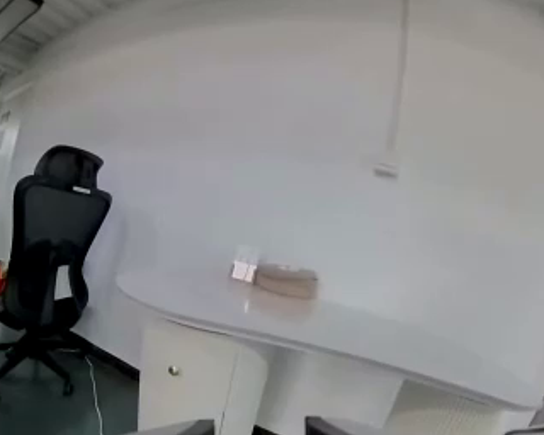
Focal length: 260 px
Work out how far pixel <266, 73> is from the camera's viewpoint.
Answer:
Around 46.2 in.
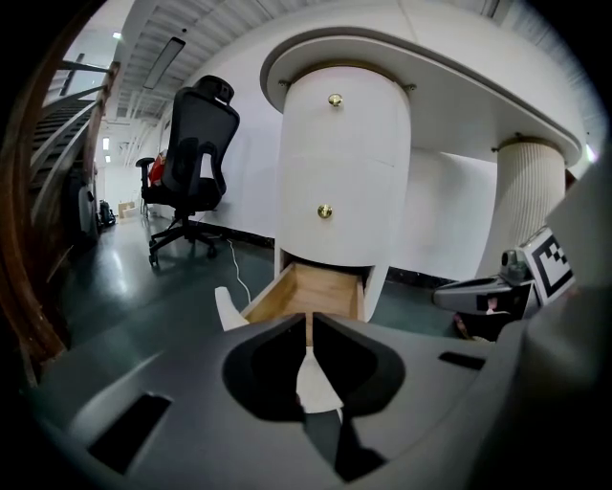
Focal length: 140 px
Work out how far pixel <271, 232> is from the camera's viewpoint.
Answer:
Around 39.9 in.
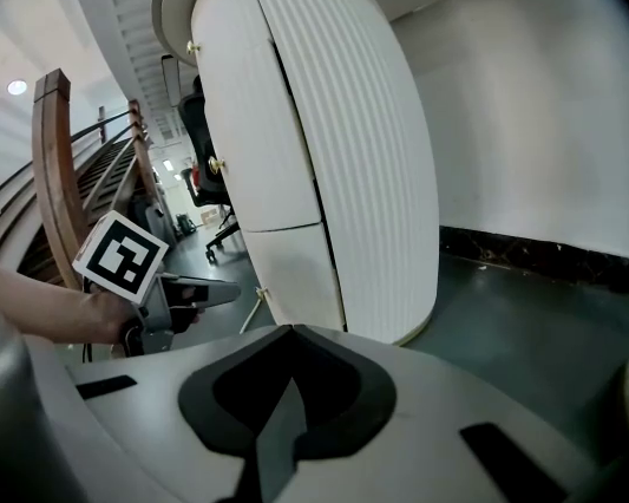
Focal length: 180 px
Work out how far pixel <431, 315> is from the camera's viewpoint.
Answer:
Around 12.8 in.
